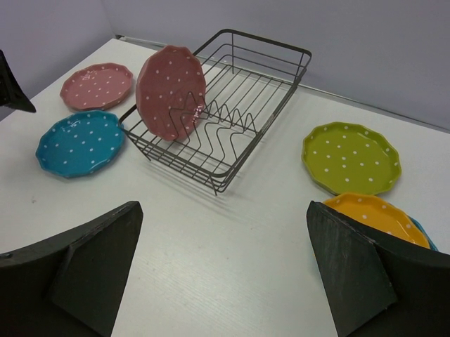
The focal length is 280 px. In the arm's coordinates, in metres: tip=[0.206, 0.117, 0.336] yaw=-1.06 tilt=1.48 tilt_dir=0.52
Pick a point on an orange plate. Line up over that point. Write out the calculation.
Orange plate: at (376, 218)
Spot straight below the gripper: (236, 310)
Gap right in the picture ≈ 0.243 m
Gap up in the picture ≈ 0.137 m
Picture right, in the arm's axes = (cos(yaw), sin(yaw)) = (cos(-1.06), sin(-1.06)) = (0.489, -0.872)
Picture up, in the arm's axes = (-sin(yaw), cos(yaw)) = (0.872, 0.489)
Move = gap right · picture right + gap up · picture up = 0.243 · (0.489, -0.872) + 0.137 · (0.872, 0.489) = (0.238, -0.145) m
Goal = tip + move = (0.206, 0.117) + (0.238, -0.145) = (0.444, -0.028) m
Length of the move = √(0.238² + (-0.145)²) = 0.279 m
Lined up already (within 0.02 m)? 0.279 ≥ 0.02, so no
